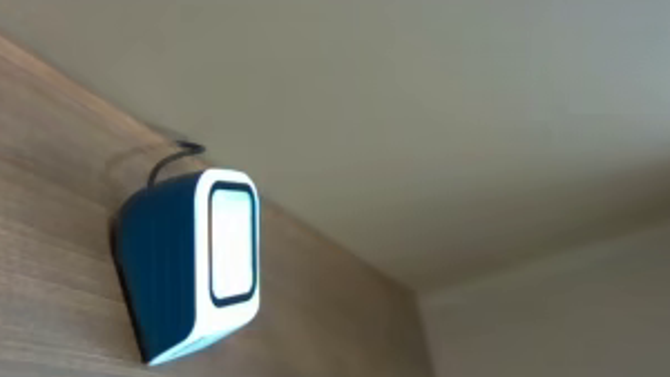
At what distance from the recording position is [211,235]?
466 millimetres

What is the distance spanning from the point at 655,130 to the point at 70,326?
0.64m

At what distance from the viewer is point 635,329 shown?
101.9 centimetres

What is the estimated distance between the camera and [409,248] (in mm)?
960

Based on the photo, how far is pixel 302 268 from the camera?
0.77 m

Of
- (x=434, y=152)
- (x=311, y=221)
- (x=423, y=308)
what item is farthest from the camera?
(x=423, y=308)

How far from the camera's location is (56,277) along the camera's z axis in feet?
1.41

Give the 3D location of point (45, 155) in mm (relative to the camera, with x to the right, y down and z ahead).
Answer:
(-185, -21, 464)

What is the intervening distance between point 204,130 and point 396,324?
1.593 ft

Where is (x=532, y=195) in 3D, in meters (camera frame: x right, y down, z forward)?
(0.237, 0.010, 0.879)

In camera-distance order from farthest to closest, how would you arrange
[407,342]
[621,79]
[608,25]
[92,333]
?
[407,342] > [621,79] > [608,25] > [92,333]

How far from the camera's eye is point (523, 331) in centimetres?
107.6

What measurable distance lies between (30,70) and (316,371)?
1.280ft

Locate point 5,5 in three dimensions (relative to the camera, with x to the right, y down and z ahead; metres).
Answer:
(-0.202, -0.111, 0.452)

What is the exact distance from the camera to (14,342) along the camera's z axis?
383 millimetres

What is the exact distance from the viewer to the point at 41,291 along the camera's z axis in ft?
1.36

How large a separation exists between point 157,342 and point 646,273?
0.80 metres

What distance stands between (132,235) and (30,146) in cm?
8.4

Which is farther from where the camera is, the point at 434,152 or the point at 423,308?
the point at 423,308

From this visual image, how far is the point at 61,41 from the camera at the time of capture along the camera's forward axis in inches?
19.25

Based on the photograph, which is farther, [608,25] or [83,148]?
[608,25]

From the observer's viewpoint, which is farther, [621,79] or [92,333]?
[621,79]

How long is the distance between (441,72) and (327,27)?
0.409 feet
